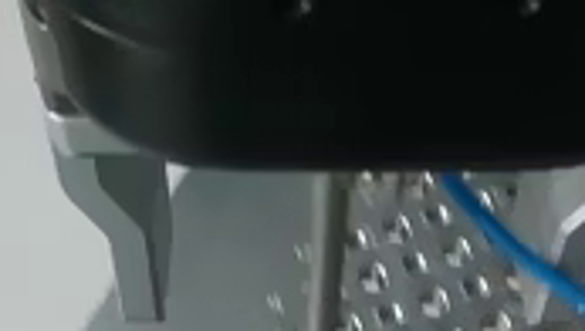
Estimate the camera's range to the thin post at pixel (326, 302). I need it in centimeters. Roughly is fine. 25
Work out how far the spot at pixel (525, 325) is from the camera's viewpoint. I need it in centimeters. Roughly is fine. 30
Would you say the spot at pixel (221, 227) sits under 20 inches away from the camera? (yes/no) Yes
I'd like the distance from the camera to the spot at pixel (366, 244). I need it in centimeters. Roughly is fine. 32
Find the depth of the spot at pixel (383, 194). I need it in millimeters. 334
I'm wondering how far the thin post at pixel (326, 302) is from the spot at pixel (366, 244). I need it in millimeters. 76
